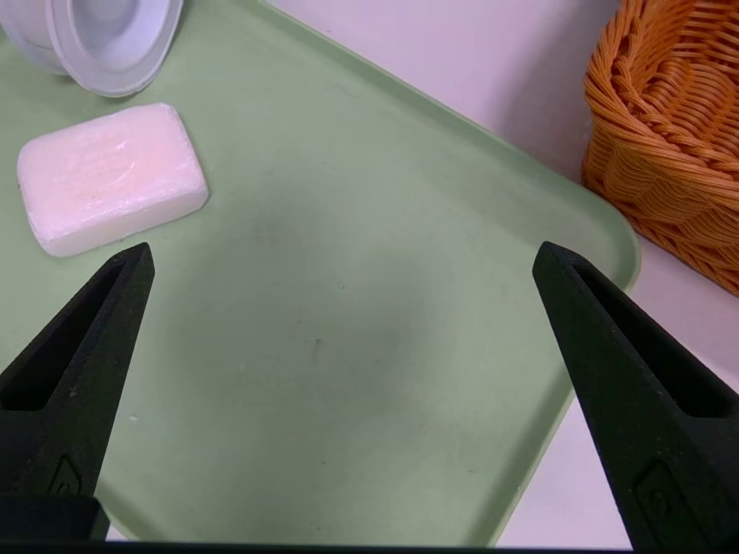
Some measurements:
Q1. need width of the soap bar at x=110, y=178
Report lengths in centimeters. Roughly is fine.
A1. 9

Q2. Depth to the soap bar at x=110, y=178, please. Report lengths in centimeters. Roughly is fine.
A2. 24

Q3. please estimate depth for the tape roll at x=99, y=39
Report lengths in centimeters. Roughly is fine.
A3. 26

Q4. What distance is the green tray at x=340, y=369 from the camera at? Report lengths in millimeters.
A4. 240

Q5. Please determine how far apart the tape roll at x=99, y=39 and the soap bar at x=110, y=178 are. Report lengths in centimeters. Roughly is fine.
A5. 8

